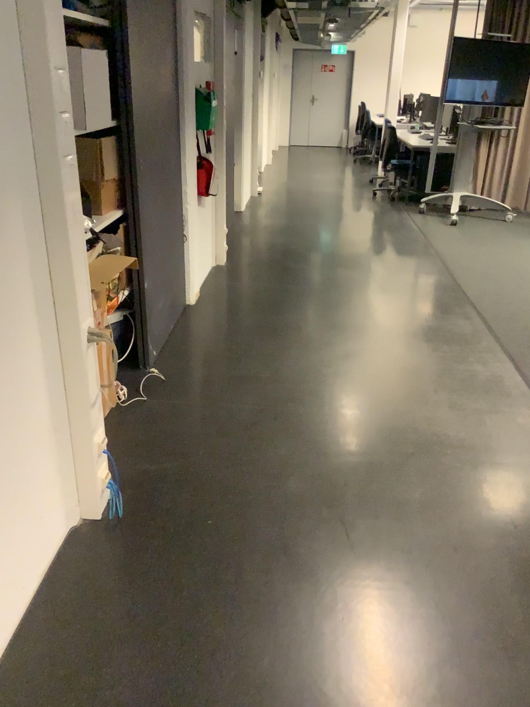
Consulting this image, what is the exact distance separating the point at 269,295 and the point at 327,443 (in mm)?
1961

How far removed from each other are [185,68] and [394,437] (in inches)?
93.3

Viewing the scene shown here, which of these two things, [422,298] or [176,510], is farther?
[422,298]

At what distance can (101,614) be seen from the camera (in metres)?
1.76

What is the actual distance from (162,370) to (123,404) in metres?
0.44

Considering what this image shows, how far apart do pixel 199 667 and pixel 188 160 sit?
2850 mm

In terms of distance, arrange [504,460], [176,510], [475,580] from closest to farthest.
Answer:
[475,580], [176,510], [504,460]

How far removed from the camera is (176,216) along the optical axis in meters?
3.26

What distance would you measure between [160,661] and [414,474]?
1.24 metres

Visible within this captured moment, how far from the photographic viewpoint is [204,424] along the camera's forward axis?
2.73m

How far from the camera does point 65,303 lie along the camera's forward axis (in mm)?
1800

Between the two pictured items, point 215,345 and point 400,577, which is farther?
point 215,345

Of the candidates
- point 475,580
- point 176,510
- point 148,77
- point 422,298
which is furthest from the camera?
point 422,298

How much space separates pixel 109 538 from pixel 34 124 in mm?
1326

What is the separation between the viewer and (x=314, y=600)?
5.99 ft

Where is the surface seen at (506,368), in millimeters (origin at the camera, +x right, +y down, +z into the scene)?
(1373, 82, 3376)

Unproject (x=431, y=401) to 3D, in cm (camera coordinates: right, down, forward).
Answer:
(83, 24, 298)

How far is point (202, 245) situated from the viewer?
14.2 ft

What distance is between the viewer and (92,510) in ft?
6.93

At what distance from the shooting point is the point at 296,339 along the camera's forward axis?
3.65 meters

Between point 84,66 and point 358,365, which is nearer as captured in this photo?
point 84,66

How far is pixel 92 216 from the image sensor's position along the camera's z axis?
2.60 metres

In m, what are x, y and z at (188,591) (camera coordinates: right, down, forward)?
(-0.24, 0.73, 1.84)
